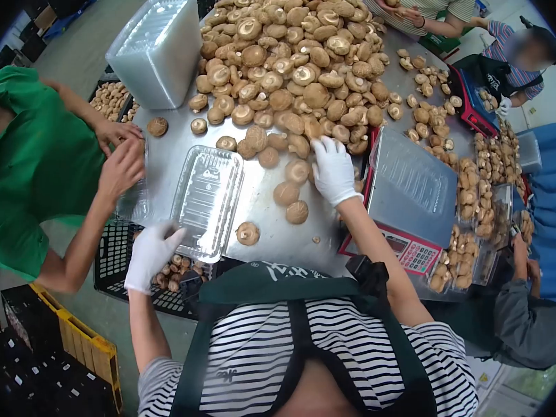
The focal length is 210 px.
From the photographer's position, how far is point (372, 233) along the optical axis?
0.34 metres

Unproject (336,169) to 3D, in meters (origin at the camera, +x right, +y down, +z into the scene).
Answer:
(0.108, -0.072, 0.379)

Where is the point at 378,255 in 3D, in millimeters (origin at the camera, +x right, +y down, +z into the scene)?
(167, 78, 322)

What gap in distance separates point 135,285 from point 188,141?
14.00 inches

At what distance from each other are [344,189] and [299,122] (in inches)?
6.86

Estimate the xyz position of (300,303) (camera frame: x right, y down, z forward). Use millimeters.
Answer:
(27, 113, 236)

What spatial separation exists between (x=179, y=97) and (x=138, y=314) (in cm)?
47.8

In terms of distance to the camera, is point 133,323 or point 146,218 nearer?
point 133,323

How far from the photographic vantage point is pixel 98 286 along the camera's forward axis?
57.9 centimetres

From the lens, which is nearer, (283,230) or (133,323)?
(133,323)

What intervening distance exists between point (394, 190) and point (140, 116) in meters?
0.64

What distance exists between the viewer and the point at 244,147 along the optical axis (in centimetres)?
45.0

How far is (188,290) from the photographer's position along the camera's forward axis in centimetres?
26.4

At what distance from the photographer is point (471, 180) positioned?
1.538ft

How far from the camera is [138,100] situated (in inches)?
15.63

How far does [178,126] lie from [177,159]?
0.283ft

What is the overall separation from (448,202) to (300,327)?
0.48m

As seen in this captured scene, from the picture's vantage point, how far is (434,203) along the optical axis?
41.4 centimetres

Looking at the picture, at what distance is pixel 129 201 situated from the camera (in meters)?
0.44

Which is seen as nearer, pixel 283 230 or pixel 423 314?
pixel 423 314

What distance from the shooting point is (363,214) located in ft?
1.17
